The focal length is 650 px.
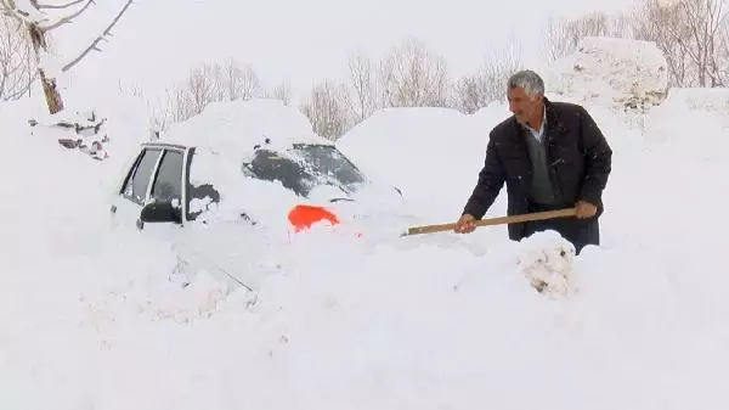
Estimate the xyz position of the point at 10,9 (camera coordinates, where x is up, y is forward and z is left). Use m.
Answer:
(4.37, 14.62, 7.91)

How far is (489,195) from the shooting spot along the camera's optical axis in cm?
427

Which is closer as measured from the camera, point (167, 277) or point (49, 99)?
point (167, 277)

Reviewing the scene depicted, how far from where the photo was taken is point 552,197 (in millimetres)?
4043

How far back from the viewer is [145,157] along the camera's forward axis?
5.89 meters

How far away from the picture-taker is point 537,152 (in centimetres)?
400

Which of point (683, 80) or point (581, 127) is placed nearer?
point (581, 127)

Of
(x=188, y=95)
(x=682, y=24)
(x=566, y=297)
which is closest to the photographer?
(x=566, y=297)

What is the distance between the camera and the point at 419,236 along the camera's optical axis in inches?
167

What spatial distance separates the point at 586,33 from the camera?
3403 cm

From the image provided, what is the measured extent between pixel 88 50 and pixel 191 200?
13079 millimetres

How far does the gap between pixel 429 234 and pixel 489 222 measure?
1.69ft

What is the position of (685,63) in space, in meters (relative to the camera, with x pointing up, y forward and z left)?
(6.51, 30.23, -14.84)

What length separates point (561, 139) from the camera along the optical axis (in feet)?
12.8

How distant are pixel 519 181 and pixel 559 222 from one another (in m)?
0.35

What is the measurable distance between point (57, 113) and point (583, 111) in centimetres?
1286

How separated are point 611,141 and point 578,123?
10308 mm

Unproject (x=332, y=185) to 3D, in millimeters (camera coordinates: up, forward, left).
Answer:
(150, 5051, 248)

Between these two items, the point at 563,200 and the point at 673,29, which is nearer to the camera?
the point at 563,200

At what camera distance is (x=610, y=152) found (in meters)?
4.00

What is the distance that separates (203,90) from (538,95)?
108 feet

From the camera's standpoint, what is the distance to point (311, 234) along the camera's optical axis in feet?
13.6

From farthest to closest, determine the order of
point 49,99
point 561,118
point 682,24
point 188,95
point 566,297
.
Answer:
point 188,95 > point 682,24 > point 49,99 > point 561,118 > point 566,297
